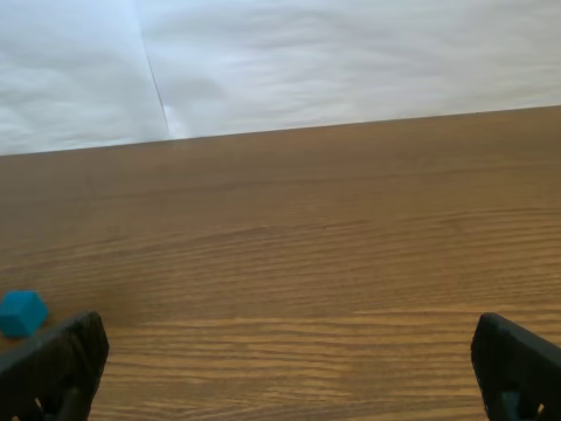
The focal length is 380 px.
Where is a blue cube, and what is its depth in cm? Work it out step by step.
Location: (20, 313)
Opposite edges: (3, 332), (36, 293)
Size in pixels = √((36 - 3)² + (332 - 293)²) = 51 px
True size ≈ 4.0 cm
Distance from the camera = focal length · true size / size in pixels = 380 · 4.0 / 51 = 29.8 cm
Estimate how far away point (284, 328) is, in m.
0.299
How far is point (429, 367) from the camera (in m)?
0.258
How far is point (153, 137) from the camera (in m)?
0.638
